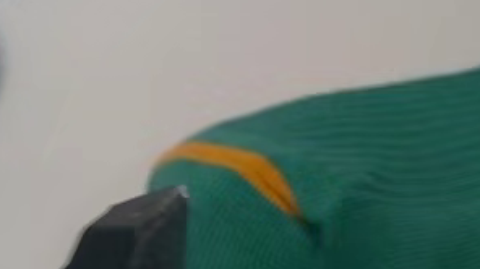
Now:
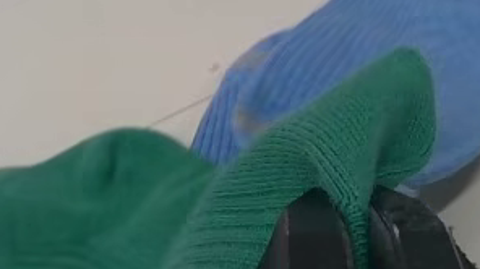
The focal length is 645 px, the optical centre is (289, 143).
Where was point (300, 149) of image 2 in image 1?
moved
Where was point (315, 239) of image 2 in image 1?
on the gripper
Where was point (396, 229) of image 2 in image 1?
on the gripper
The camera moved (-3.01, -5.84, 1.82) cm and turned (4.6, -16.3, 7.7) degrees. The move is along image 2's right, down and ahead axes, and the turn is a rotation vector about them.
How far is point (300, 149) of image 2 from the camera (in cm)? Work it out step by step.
Match in image 1: it moved, so can't triangulate
Depth: about 9.6 cm
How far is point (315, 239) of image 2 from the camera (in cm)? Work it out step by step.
Match in image 1: it moves with the camera, so can't triangulate
Depth: about 7.3 cm
